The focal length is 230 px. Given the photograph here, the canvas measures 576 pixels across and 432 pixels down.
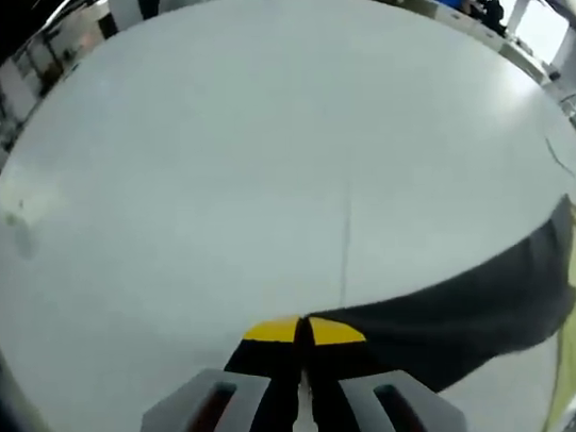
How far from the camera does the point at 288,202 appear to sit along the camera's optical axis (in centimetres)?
14.9

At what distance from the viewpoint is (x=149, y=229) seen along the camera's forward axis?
145mm

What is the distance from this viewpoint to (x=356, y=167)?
0.159 m

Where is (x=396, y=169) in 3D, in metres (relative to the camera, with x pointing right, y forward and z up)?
(0.083, 0.158, 0.036)

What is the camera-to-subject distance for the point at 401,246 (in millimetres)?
134

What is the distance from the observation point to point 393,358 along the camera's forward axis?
97mm

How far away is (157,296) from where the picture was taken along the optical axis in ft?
0.411

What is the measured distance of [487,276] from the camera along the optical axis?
0.115m

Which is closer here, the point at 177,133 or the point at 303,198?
the point at 303,198

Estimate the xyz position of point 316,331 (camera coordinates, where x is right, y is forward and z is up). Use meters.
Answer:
(0.013, 0.094, -0.053)

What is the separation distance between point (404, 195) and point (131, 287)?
0.209m

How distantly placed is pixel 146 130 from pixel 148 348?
7.86 inches

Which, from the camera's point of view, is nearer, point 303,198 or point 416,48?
point 303,198

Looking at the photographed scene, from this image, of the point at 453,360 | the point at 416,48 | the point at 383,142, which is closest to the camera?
the point at 453,360

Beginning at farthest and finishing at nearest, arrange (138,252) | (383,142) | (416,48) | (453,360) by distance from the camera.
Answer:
(416,48), (383,142), (138,252), (453,360)

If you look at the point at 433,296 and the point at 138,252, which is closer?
the point at 433,296

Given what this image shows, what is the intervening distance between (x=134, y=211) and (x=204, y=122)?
99 mm

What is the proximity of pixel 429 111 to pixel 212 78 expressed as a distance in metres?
0.246

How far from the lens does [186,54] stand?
259 millimetres

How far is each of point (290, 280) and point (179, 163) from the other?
0.127 m

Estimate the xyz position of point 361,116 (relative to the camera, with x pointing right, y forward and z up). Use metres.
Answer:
(0.065, 0.182, 0.090)

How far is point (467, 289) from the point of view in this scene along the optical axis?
0.373 feet

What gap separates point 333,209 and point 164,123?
18.4 centimetres
